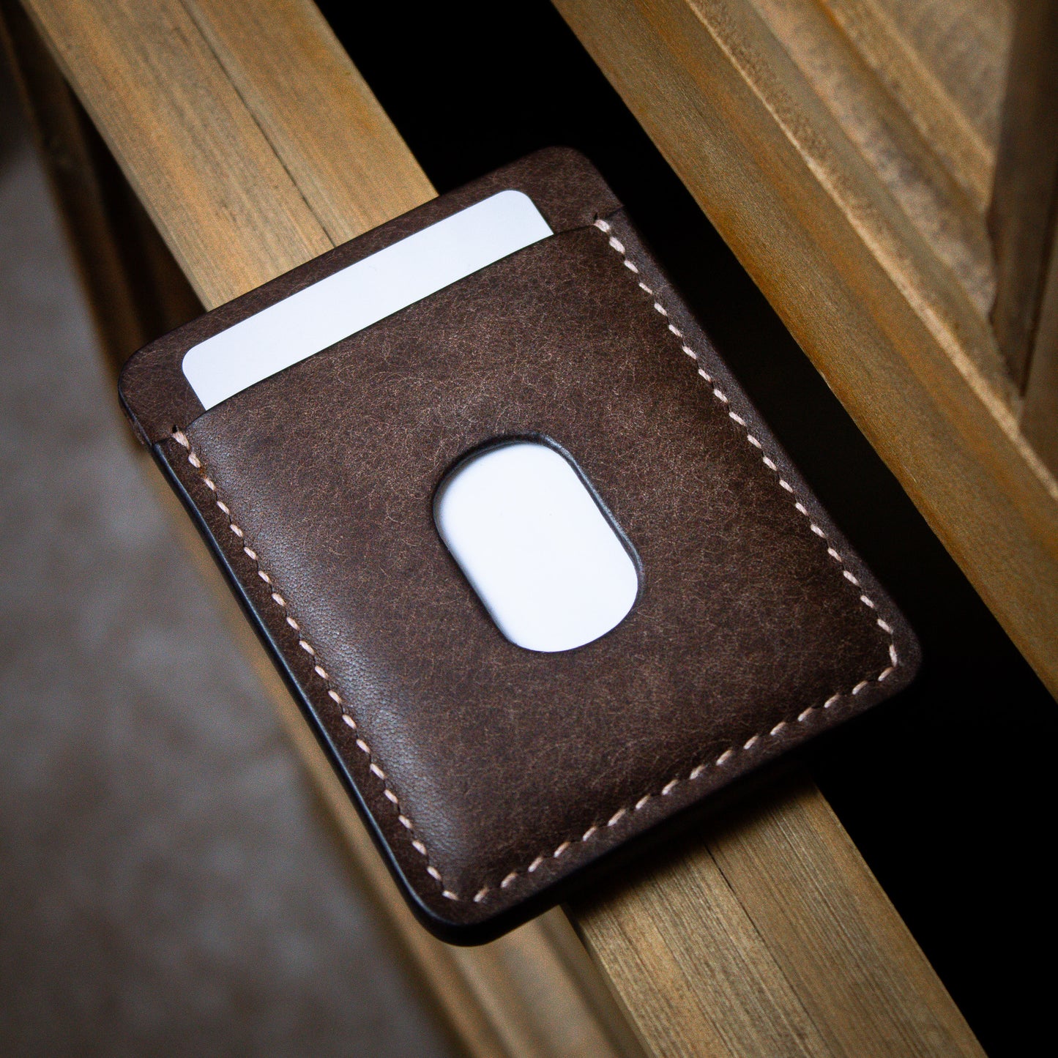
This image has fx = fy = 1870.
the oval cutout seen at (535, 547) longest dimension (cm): 3
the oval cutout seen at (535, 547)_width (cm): 2
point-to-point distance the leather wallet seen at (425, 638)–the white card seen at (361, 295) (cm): 5
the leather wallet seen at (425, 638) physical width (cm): 7
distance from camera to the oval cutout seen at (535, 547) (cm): 24
